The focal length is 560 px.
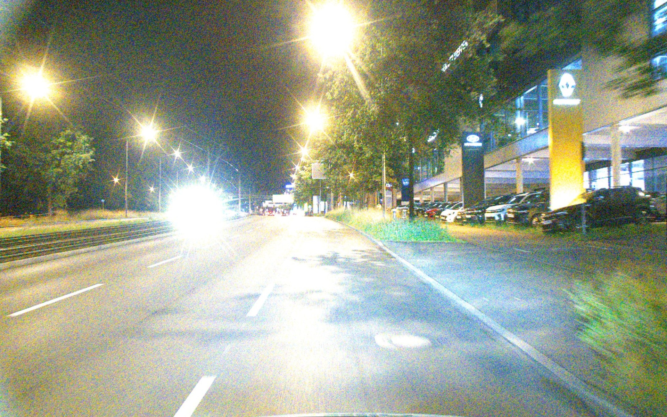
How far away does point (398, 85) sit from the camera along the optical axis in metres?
21.5

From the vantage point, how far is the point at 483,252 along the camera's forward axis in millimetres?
15924

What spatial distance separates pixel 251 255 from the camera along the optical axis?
1690cm

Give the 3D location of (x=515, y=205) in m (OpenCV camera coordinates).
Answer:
(8.40, 0.02, 26.75)

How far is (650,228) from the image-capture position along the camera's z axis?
19.6 meters

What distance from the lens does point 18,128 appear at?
55472 mm

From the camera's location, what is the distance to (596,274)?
416 inches

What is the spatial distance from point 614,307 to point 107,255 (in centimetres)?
1426

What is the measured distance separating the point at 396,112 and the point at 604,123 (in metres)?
12.6

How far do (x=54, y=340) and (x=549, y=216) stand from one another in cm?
1884

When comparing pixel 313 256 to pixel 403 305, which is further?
pixel 313 256

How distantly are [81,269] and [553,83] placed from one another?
19.4 meters

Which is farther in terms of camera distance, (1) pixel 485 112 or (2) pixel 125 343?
(1) pixel 485 112

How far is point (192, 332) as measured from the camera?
671 cm

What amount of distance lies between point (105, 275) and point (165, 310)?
15.3ft

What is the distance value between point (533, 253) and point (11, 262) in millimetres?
13904

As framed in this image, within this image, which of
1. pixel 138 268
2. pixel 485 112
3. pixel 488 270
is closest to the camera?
pixel 488 270

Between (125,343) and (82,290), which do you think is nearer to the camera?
(125,343)

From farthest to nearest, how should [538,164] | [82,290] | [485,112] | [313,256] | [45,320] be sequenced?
[538,164]
[485,112]
[313,256]
[82,290]
[45,320]

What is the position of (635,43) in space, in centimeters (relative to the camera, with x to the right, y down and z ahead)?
(316, -164, 597)

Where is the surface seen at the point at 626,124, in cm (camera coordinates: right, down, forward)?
(1407, -374, 2747)

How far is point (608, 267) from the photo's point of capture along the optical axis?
1163 centimetres

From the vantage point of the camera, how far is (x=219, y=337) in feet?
21.6
